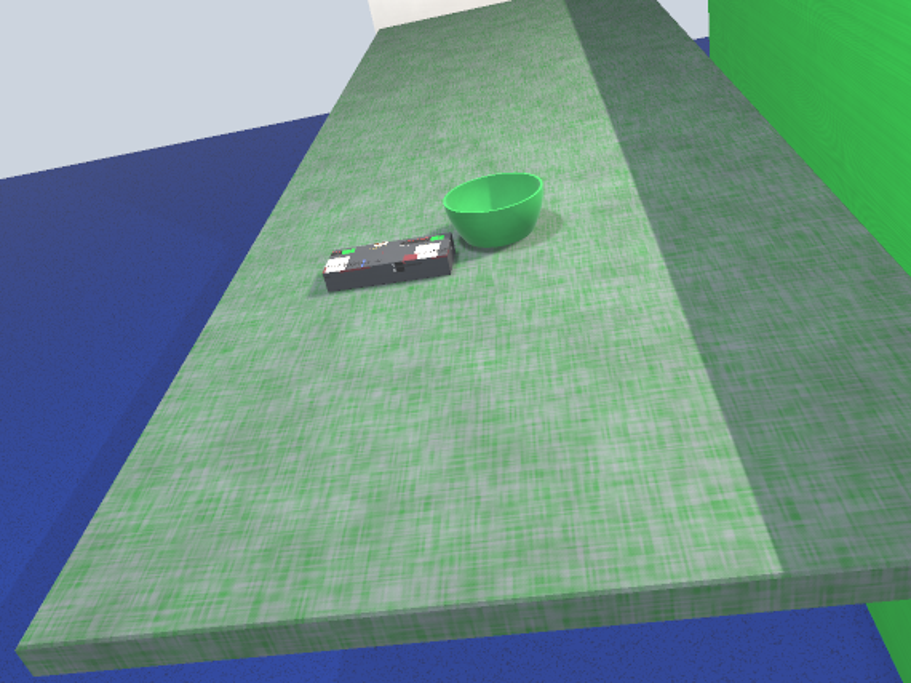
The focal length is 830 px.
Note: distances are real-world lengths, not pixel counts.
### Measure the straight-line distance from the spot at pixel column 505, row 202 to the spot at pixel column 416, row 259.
about 158 mm

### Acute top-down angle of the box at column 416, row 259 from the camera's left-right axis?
about 5°

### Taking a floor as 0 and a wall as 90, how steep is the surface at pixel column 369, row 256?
about 1°

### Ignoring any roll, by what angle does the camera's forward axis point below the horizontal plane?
about 30°

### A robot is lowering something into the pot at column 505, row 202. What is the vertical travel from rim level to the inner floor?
about 41 mm

